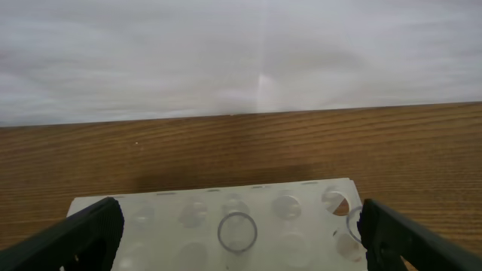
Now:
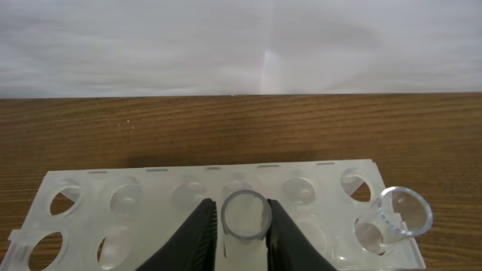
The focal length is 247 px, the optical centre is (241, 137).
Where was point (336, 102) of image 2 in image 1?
[328, 117]
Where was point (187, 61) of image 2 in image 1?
[189, 87]
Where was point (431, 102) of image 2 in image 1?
[417, 114]
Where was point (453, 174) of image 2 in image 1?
[438, 182]
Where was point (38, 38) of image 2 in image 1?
[56, 73]
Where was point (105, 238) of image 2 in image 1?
[122, 253]
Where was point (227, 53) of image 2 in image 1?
[224, 78]
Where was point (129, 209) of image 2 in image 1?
[144, 228]
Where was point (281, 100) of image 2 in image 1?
[276, 117]
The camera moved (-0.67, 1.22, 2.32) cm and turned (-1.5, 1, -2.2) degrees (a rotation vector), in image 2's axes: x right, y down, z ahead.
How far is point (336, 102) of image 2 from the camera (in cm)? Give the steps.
Match in image 1: (328, 117)
Lens distortion: small
Corrected for the turn = (328, 117) rotated by (1.5, -1, 2.2) degrees = (324, 114)
Disparity in x = 324 − 336 = -12 px
Pixels from centre = 324 − 241 = 83 px
Depth = (focal length × move right − pixels from centre × move ahead) / disparity = (247 × (-0.67) − 83 × 2.32) / (-12) = (-165.49 − 192.56) / (-12) = -358.05 / (-12) = 29.8 cm
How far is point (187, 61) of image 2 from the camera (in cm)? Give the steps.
Match in image 1: (189, 87)
Lens distortion: small
Corrected for the turn = (189, 87) rotated by (1.5, -1, 2.2) degrees = (186, 78)
Disparity in y = 78 − 61 = 17 px
Pixels from centre = 78 − 137 = -59 px
Depth = (focal length × move down − pixels from centre × move ahead) / disparity = (247 × 1.22 − (-59) × 2.32) / 17 = (301.34 − (-136.88)) / 17 = 438.22 / 17 = 25.8 cm
